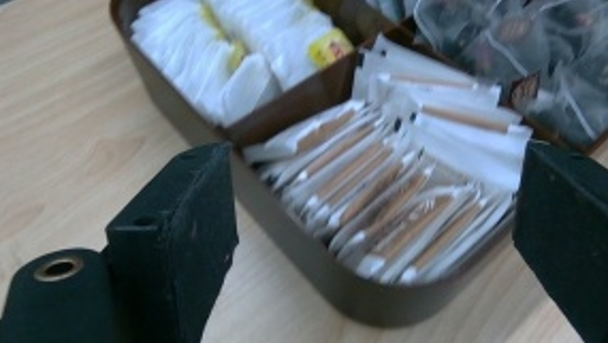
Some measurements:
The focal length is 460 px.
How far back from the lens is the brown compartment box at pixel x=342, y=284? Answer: It's about 19.3 cm away.
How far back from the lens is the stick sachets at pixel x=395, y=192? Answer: It's about 20.5 cm away.
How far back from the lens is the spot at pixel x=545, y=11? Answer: It's about 25.9 cm away.
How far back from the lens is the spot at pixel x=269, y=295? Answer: It's about 23.6 cm away.
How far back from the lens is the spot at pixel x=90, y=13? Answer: It's about 36.6 cm away.
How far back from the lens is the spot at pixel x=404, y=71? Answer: It's about 24.7 cm away.
